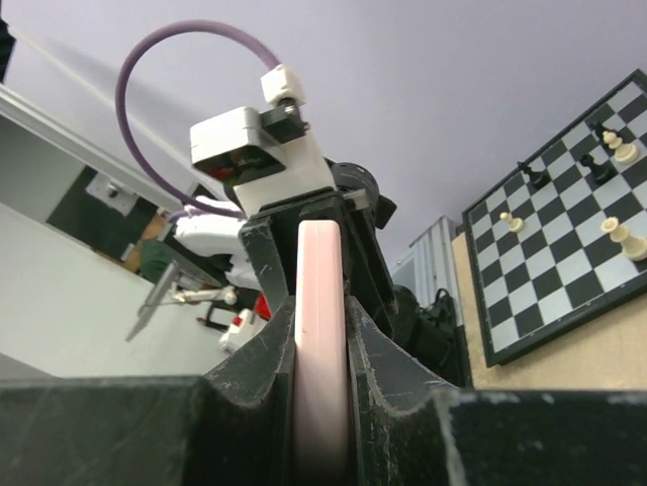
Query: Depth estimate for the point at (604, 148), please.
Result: approx. 21.7 inches
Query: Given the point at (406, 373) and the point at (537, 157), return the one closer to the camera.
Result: the point at (406, 373)
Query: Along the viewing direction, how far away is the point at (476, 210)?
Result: approx. 28.8 inches
